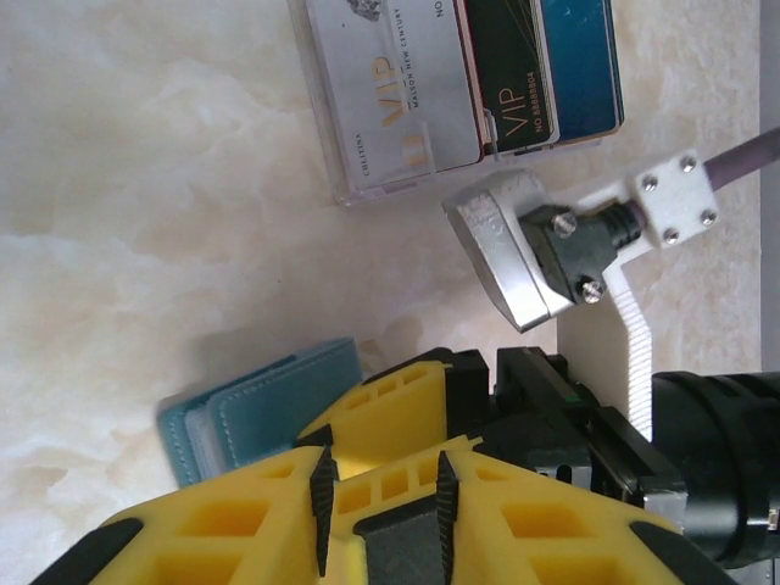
<question>I want to know the distance between the gripper fingertips and the pale credit card located at 391,54.</question>
<answer>17 centimetres.</answer>
